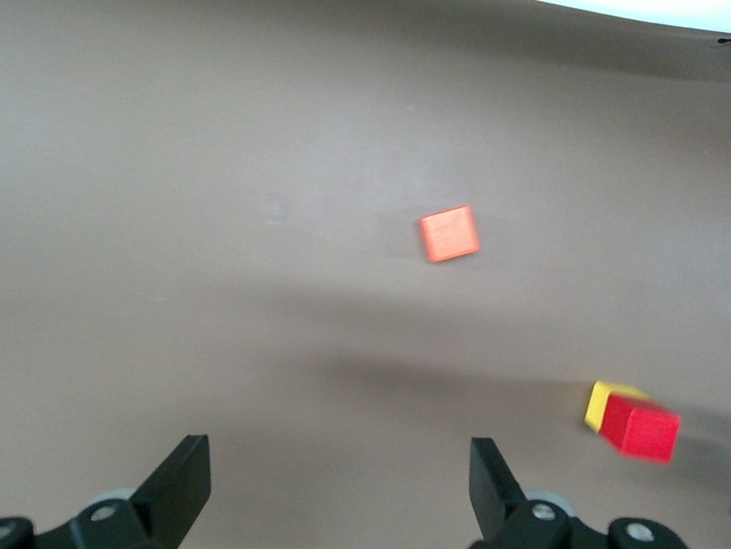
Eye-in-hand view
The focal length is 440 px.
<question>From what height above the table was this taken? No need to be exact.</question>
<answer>0.51 meters</answer>
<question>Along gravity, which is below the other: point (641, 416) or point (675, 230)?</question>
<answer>Point (675, 230)</answer>
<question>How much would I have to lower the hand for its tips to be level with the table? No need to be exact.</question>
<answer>0.35 meters</answer>
